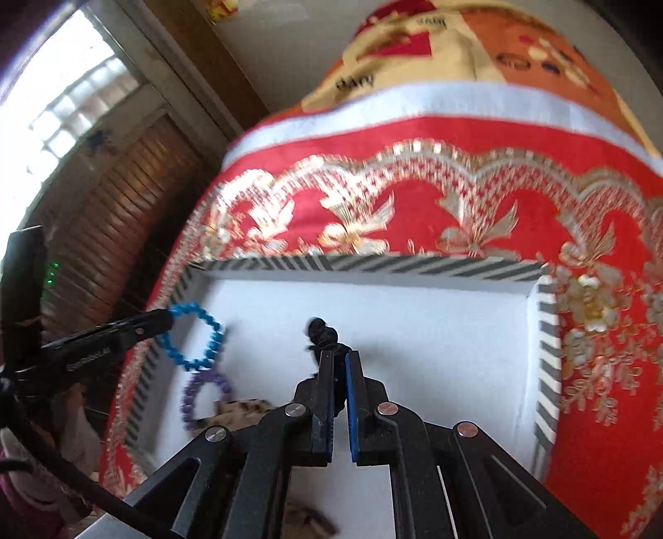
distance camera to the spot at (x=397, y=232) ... 0.206m
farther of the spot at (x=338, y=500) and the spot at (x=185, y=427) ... The spot at (x=185, y=427)
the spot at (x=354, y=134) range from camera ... 0.240m
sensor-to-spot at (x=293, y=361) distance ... 0.186m
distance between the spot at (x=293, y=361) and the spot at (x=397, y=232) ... 0.133m
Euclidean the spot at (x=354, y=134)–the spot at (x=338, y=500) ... 0.327m
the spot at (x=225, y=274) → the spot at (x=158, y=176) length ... 0.387m
